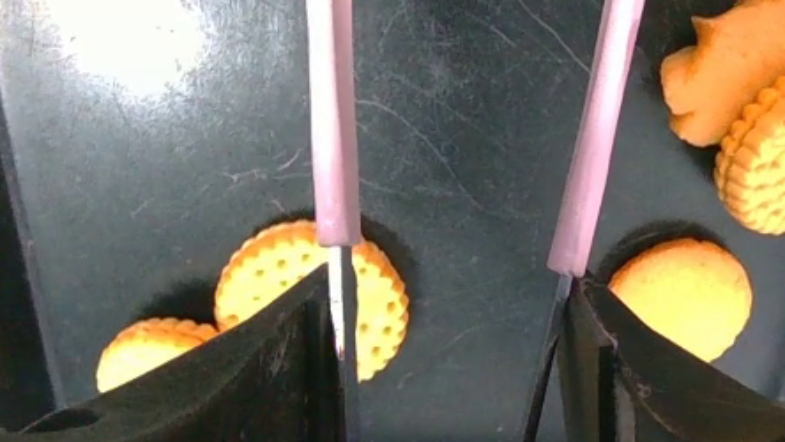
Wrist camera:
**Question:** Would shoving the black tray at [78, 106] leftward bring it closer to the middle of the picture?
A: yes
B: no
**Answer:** B

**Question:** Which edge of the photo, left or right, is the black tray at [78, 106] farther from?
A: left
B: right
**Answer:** B

